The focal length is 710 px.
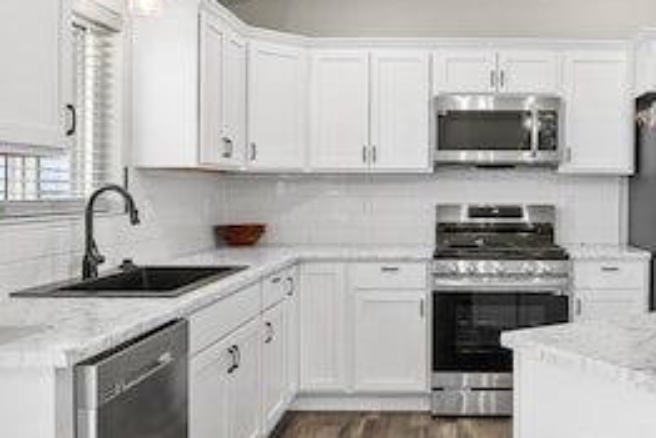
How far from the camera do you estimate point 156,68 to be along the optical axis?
3619 mm

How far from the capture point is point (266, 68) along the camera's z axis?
4295 millimetres

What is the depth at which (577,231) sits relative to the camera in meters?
4.53

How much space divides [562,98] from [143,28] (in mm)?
2385

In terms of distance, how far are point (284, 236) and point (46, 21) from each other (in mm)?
2776

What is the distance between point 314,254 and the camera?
163 inches

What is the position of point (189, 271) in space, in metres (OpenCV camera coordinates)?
(-0.58, 0.23, 3.29)

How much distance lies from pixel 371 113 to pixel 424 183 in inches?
24.9

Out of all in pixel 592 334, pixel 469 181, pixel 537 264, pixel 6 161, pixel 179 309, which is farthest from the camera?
pixel 469 181

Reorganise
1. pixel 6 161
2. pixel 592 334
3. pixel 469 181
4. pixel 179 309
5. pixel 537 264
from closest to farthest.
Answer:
pixel 592 334, pixel 179 309, pixel 6 161, pixel 537 264, pixel 469 181

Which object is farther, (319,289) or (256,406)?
(319,289)

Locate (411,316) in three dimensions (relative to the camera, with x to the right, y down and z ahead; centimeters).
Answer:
(50, 56, 409)

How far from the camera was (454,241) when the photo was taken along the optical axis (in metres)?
4.53

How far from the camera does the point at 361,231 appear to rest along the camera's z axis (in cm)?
480

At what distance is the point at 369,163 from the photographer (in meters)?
4.44

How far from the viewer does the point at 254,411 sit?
3.36m

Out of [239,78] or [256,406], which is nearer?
[256,406]

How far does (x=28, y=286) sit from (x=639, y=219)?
327cm

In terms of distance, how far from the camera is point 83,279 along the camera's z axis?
305cm

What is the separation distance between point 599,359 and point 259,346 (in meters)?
2.21

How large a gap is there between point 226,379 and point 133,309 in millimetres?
790

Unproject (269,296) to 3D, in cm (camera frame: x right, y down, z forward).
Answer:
(-26, 38, 361)
